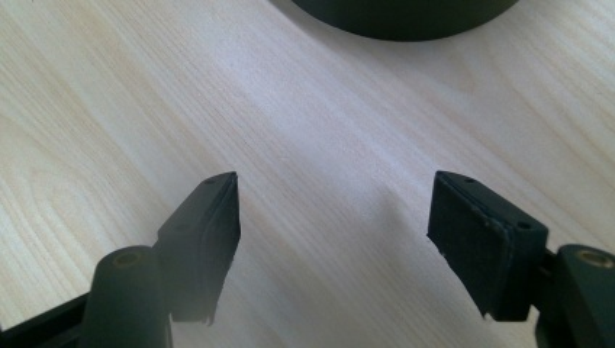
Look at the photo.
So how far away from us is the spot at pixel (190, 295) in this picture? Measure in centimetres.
6.8 centimetres.
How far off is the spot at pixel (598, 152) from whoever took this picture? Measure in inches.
5.2 inches.
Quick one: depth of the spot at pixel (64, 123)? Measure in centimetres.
14.4 centimetres.
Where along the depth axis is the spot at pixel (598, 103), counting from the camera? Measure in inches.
5.3 inches.
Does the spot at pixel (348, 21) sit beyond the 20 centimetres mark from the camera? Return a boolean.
False
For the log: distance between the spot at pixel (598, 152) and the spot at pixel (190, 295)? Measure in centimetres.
16.4 centimetres.
